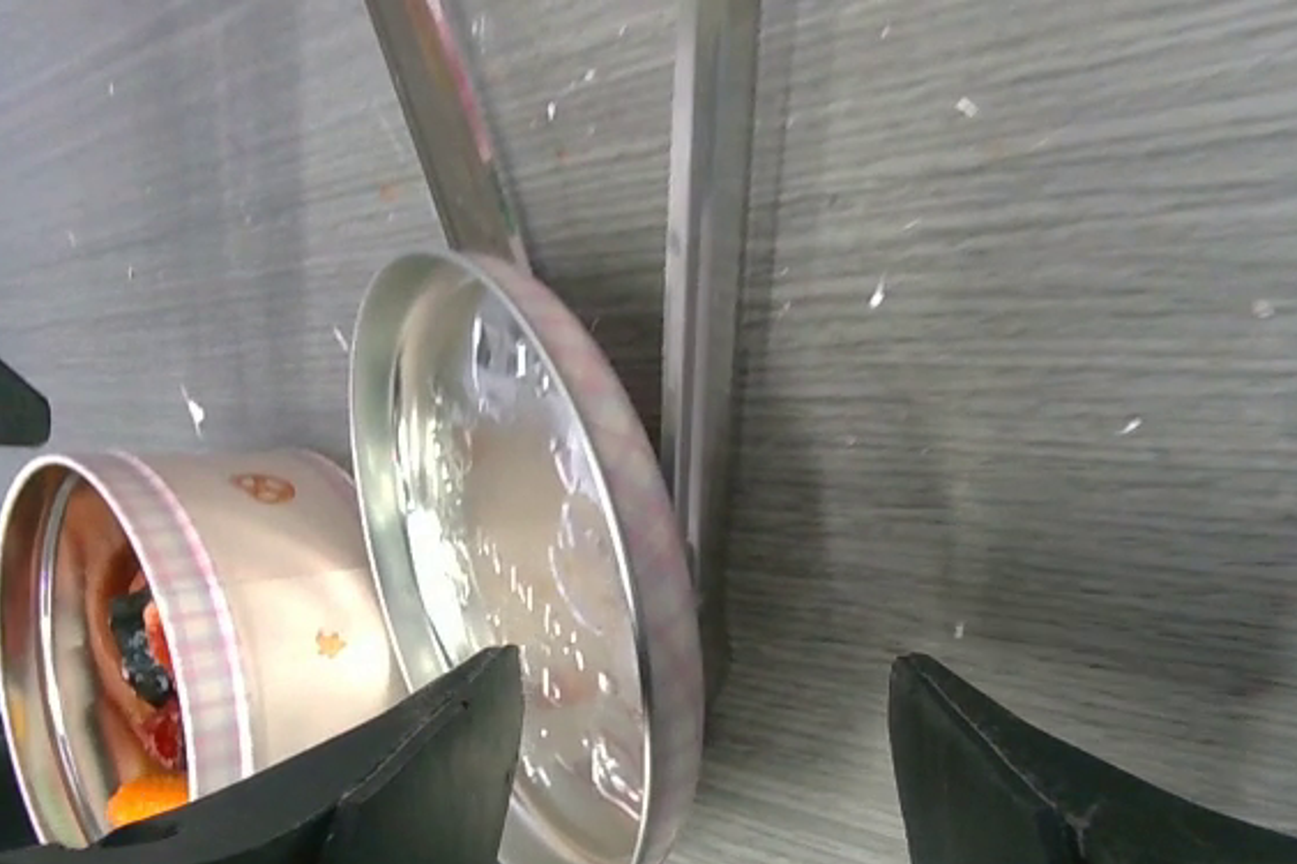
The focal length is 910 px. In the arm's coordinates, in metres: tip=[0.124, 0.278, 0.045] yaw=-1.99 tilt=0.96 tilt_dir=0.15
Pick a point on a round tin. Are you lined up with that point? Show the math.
Round tin: pixel (517, 517)
Going straight down, the gripper lands at: (704, 671)
Gap right in the image ≈ -0.066 m
Gap up in the image ≈ 0.022 m
Image right, in the arm's axes = (cos(yaw), sin(yaw)) = (cos(-1.99), sin(-1.99)) = (-0.407, -0.913)
Image up, in the arm's axes = (-sin(yaw), cos(yaw)) = (0.913, -0.407)
Move = gap right · image right + gap up · image up = -0.066 · (-0.407, -0.913) + 0.022 · (0.913, -0.407) = (0.047, 0.051) m
Goal = tip + move = (0.124, 0.278) + (0.047, 0.051) = (0.171, 0.329) m
Distance to move = √(0.047² + 0.051²) = 0.069 m
Lined up (within 0.02 m)? 0.069 ≥ 0.02, so no
